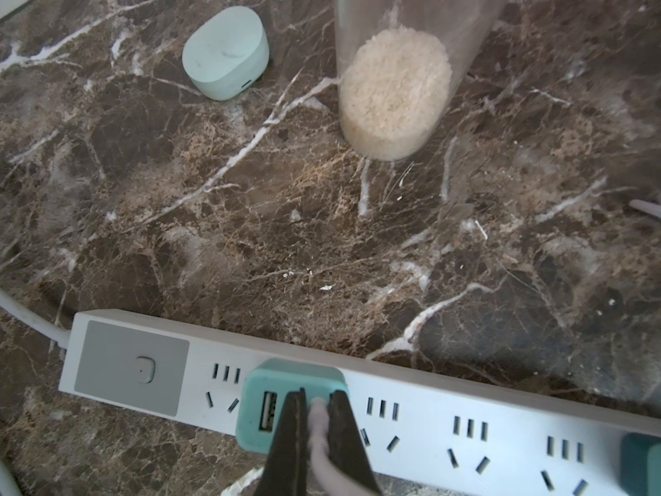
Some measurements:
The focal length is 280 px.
Question: If a robot used the power strip's position as its estimate of where the teal adapter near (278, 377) is, which way would that estimate be off in the image, left or right?
Answer: right

Question: If the gripper shifted slightly left, as seen from its camera, would its distance to the power strip become smaller or larger?
Answer: larger

